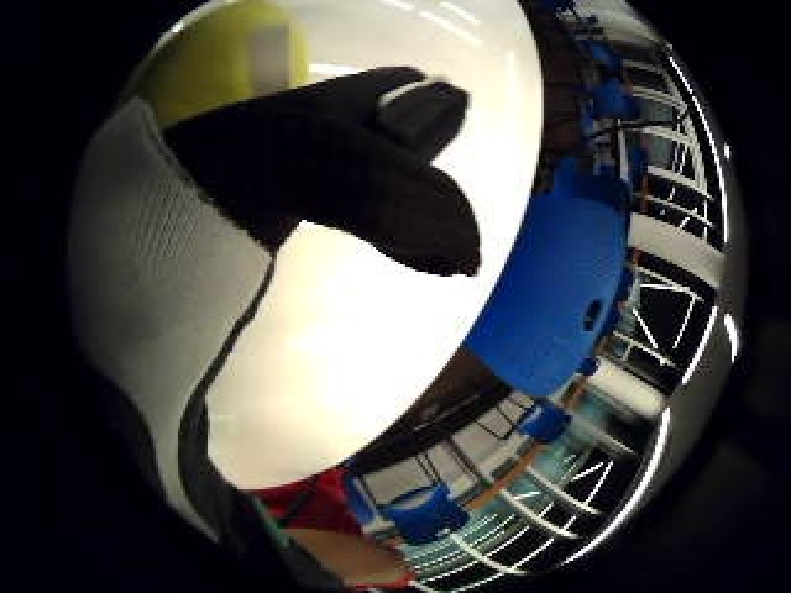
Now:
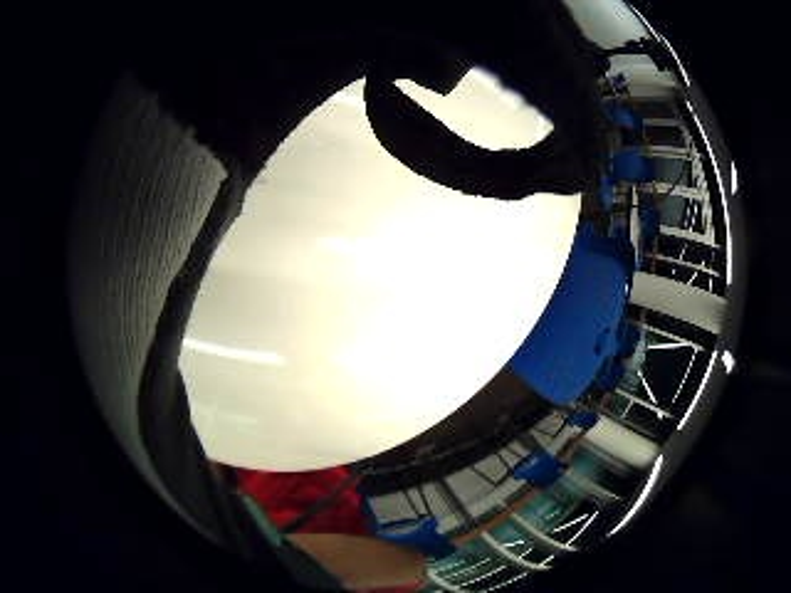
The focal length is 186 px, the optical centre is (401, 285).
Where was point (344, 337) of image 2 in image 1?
out of view
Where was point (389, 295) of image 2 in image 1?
out of view
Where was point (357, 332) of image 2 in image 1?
out of view
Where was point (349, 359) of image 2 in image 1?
out of view
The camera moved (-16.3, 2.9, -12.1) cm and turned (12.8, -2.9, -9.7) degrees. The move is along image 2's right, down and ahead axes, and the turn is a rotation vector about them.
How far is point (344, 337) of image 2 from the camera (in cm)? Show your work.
In image 1: out of view, so can't triangulate
Estimated depth ≈ 12.2 cm
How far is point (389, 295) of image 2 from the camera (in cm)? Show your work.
In image 1: out of view, so can't triangulate
Estimated depth ≈ 12.6 cm
